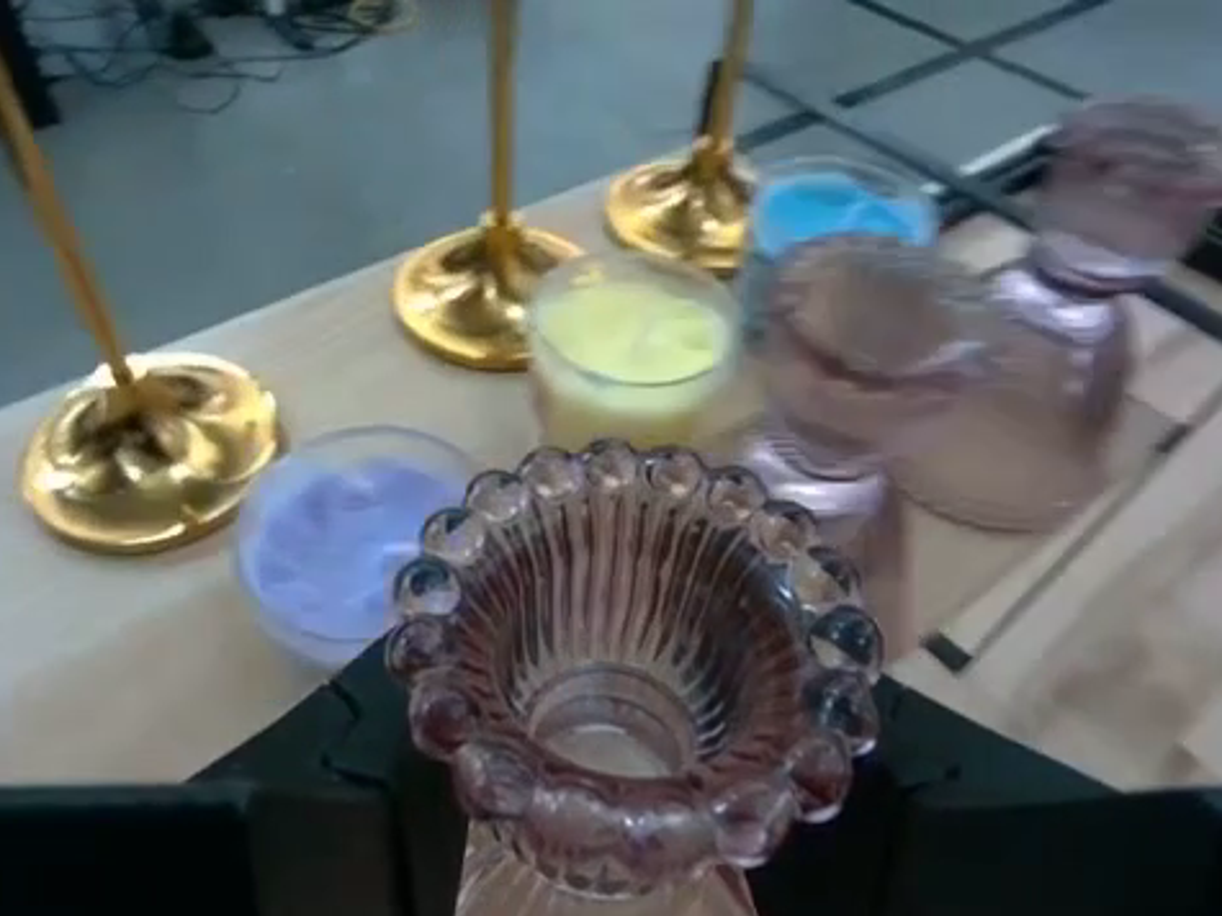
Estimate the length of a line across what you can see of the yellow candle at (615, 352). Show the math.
Actual size ~ 4.9 cm
Endpoints: (533, 352), (731, 352)
Size in the image = 731 - 533 = 198 px
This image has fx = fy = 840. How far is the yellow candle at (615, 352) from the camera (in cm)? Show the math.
Distance from the camera = focal length * actual size / size in the image = 840 * 4.9 / 198 = 20.8 cm
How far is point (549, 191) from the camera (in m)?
2.131
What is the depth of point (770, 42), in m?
2.656
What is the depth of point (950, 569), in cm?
20.7
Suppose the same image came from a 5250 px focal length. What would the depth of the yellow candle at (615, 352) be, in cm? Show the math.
Distance from the camera = focal length * actual size / size in the image = 5250 * 4.9 / 198 = 129.9 cm
